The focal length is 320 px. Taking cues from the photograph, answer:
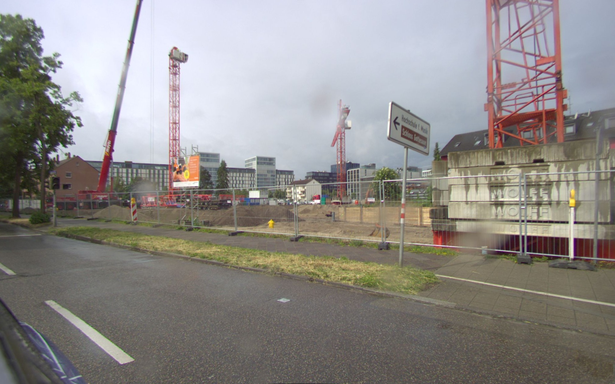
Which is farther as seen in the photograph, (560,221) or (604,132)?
(560,221)

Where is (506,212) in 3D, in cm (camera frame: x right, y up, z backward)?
(587, -62, -919)

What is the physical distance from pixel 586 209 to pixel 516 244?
10.0 ft

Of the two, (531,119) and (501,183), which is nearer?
(501,183)

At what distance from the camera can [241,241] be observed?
11.7 metres

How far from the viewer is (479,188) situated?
964cm

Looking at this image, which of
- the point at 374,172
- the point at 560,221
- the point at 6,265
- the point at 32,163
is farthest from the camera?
the point at 374,172

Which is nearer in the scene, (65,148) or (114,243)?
(114,243)

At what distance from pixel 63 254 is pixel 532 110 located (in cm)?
1531

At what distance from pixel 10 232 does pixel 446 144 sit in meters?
62.5

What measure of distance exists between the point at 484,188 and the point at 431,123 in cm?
384

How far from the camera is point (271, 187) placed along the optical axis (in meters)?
12.3

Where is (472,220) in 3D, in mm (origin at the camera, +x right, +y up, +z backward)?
(5245, -870, -9841)

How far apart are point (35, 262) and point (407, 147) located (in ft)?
31.3

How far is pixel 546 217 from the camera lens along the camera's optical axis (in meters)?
8.61

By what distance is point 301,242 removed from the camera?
11224mm

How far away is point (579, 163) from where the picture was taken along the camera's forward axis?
8168 millimetres

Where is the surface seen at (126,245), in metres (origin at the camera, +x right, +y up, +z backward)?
(-6.18, -1.87, -11.22)

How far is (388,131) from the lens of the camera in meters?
5.85

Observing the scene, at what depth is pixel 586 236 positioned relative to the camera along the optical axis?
8.13m

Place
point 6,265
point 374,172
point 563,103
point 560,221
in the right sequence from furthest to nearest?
point 374,172, point 563,103, point 560,221, point 6,265

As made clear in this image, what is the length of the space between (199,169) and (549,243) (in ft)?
58.7

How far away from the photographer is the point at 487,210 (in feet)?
31.0
